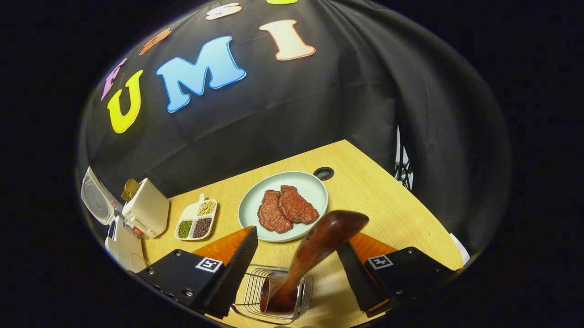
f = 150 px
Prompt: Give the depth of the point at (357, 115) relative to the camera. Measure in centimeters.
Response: approximately 53.8 cm

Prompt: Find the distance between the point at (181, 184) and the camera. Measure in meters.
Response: approximately 0.530 m

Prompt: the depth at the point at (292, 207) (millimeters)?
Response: approximately 270 mm

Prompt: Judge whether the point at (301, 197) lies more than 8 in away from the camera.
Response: yes

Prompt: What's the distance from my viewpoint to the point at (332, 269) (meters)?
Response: approximately 0.166 m

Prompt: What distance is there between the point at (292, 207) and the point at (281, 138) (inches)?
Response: approximately 14.1 in

